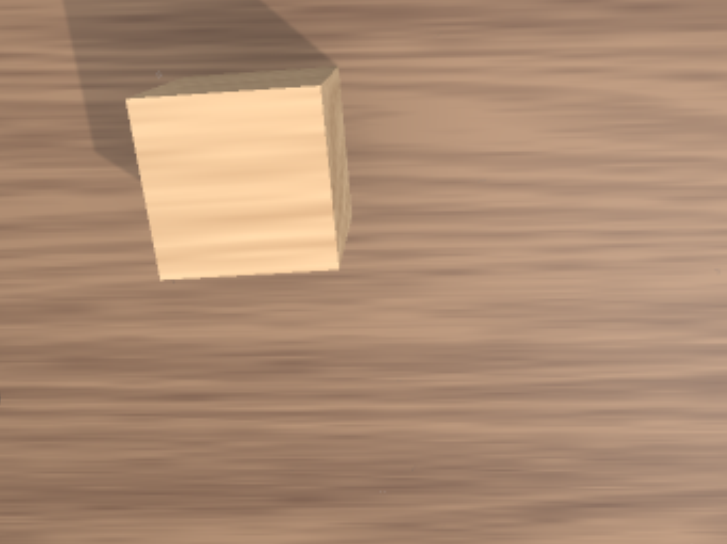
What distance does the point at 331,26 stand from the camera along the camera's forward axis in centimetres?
18.6

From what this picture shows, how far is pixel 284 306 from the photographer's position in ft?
0.71

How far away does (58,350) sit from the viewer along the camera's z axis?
0.748 ft

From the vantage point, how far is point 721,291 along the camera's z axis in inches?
8.18

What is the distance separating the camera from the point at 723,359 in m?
0.22

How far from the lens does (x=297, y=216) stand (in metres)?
0.16

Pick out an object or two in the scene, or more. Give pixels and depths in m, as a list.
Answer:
- block [244,171]: 0.158 m
